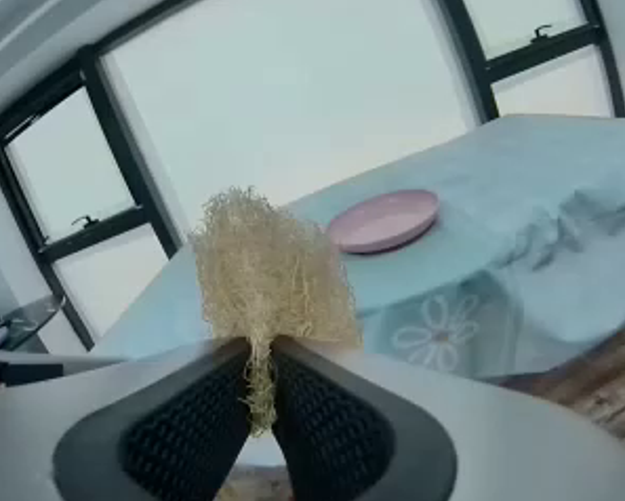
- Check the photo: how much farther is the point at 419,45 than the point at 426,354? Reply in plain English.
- Just about 0.71 meters.
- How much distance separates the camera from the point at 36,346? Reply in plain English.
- The point at 36,346 sits about 1.45 meters away.
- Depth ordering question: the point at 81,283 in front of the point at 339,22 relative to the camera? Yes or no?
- no
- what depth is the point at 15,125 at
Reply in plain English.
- I'd estimate 1.24 meters.
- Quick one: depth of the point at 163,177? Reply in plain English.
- Roughly 1.46 meters.
